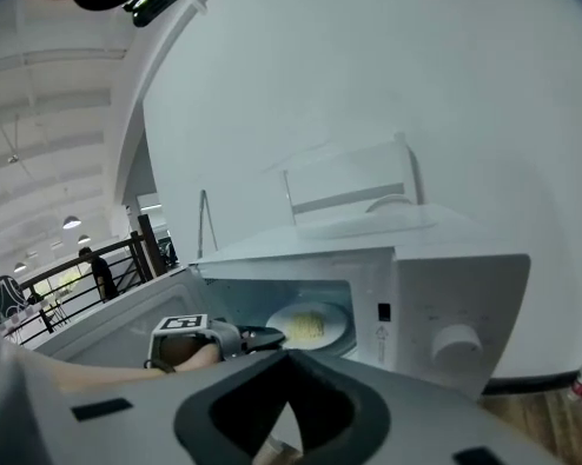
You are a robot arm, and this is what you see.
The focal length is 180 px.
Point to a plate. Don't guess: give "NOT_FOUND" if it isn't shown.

(336, 316)

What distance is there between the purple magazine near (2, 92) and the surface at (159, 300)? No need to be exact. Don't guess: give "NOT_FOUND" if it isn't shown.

NOT_FOUND

